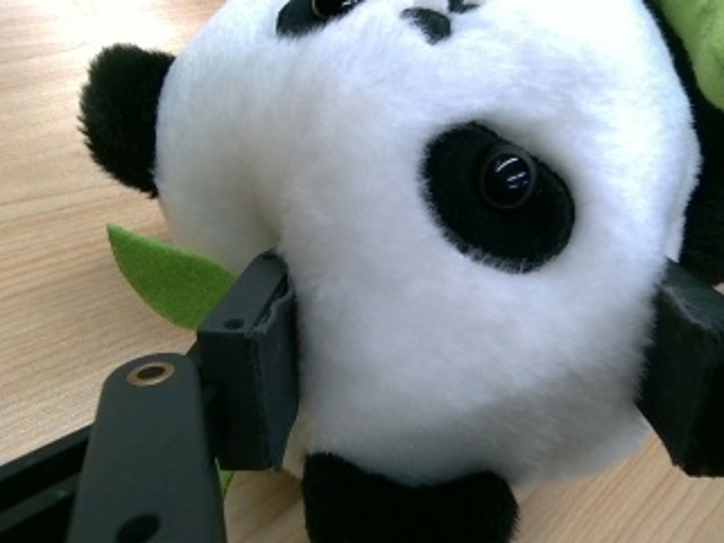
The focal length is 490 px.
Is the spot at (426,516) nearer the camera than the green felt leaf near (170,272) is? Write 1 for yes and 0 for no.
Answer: 1
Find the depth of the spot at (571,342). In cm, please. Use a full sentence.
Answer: The range from the camera to the spot at (571,342) is 7.3 centimetres.
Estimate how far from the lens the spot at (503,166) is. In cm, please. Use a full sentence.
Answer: The spot at (503,166) sits 8.2 centimetres from the camera.
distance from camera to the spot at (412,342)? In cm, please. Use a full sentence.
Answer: The spot at (412,342) lies at roughly 8.3 centimetres from the camera.
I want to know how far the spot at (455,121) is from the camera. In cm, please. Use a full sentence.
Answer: Relative to the camera, the spot at (455,121) sits at a depth of 8.1 centimetres.
